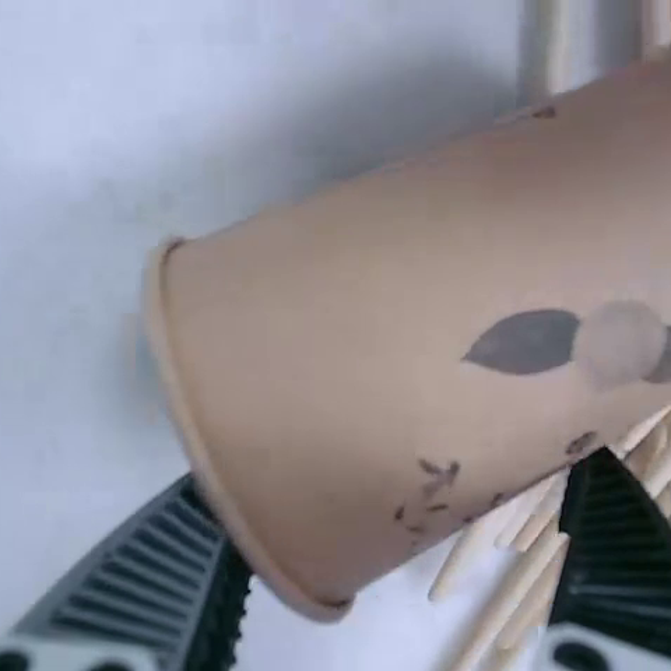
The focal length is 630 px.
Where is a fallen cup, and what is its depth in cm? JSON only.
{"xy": [427, 350], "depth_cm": 8.9}
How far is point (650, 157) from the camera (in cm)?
9.6
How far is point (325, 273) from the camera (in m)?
0.09
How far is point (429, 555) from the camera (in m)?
0.18
